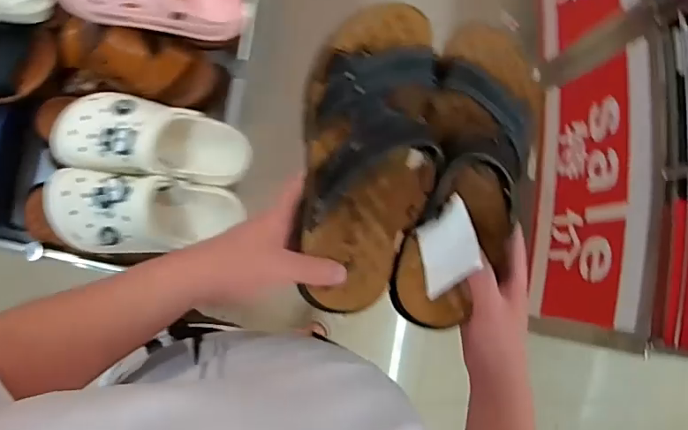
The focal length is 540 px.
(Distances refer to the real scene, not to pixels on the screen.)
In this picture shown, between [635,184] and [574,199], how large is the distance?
0.854 feet

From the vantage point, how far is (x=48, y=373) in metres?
0.325

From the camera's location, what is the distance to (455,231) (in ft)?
1.278

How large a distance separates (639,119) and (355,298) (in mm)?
990

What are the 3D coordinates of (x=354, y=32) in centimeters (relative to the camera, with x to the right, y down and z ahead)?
(1.2, -15.5, 44.5)

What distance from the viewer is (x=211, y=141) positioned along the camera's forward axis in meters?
0.681

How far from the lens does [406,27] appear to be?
0.454 meters

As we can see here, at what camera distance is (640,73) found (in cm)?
112.0

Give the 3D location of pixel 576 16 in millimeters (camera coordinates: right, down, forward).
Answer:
(697, -560, 1404)

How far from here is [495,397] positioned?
17.84 inches

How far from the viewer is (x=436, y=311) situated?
0.446 m

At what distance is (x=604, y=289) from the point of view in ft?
3.805

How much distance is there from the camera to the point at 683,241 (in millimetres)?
947

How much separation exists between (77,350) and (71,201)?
0.305 m

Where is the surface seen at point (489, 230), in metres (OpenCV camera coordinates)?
(0.123, 0.014, 0.446)
